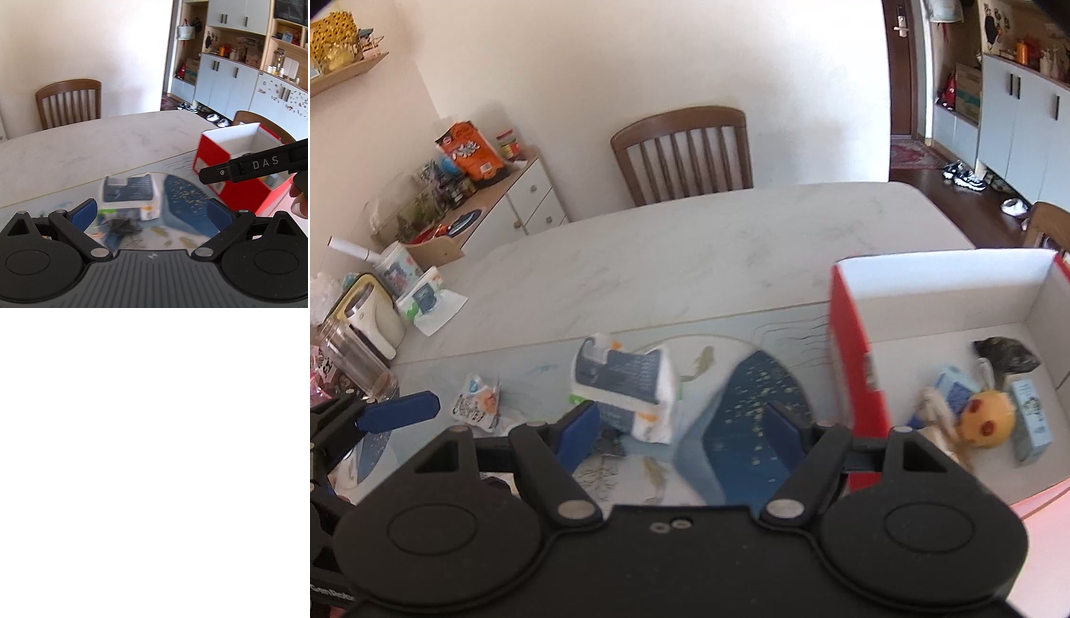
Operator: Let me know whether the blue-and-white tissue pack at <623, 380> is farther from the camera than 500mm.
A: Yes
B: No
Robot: B: No
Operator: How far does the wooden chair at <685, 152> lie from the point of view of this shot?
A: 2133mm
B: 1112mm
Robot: B: 1112mm
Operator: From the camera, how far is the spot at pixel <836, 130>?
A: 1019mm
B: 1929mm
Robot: A: 1019mm
